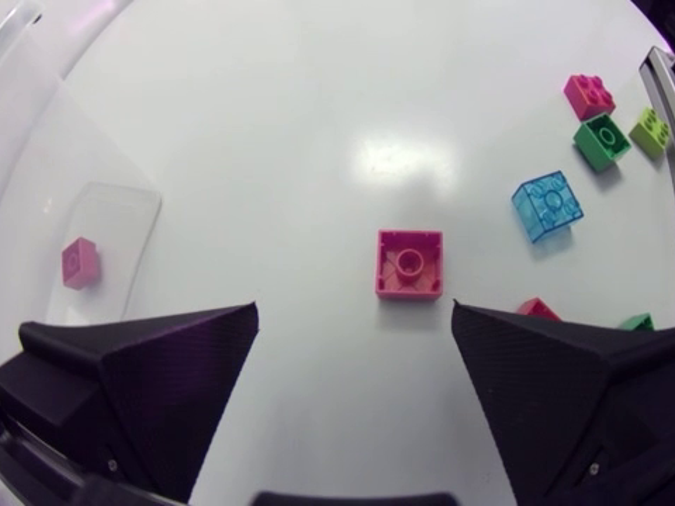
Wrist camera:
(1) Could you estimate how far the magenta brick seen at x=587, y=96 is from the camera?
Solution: 6 inches.
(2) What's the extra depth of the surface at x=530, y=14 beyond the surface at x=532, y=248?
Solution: 2 inches.
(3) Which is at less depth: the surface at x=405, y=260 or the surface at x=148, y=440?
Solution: The surface at x=148, y=440.
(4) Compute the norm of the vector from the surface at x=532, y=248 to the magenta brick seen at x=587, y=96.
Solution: 5 inches.
